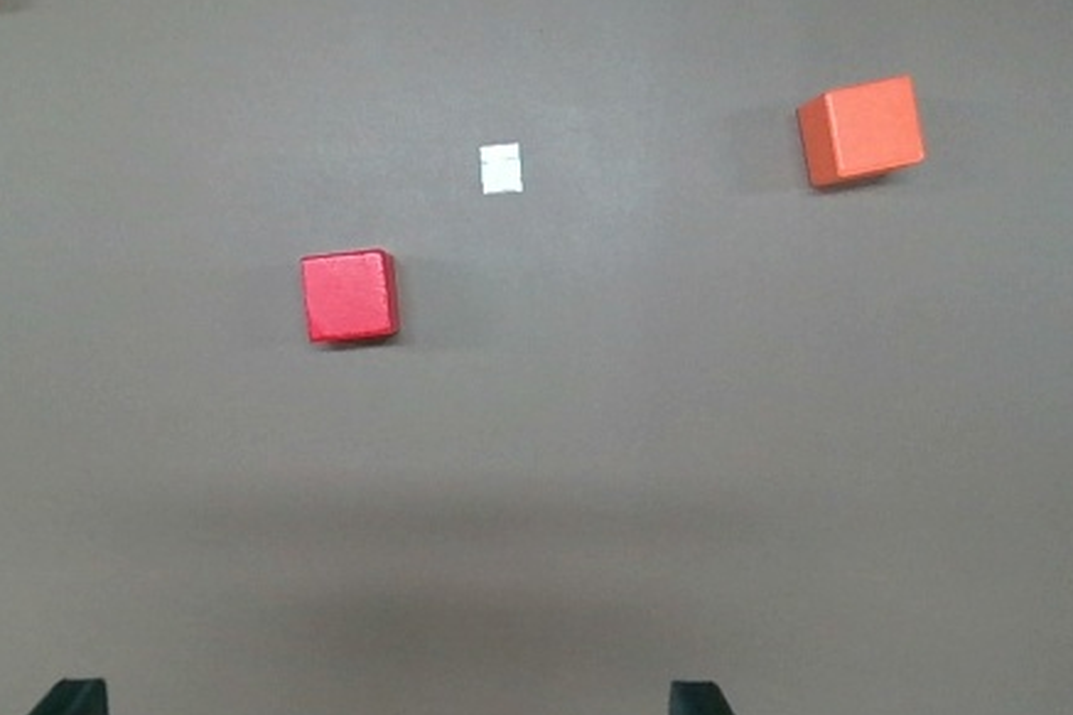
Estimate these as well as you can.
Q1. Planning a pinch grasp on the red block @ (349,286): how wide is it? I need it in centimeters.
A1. 5.4 centimeters

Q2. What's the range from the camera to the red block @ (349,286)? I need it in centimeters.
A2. About 55.0 centimeters.

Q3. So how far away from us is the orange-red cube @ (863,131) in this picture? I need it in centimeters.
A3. Its depth is about 53.1 centimeters.

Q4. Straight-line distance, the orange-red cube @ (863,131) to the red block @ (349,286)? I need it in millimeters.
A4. Around 303 millimeters, point to point.

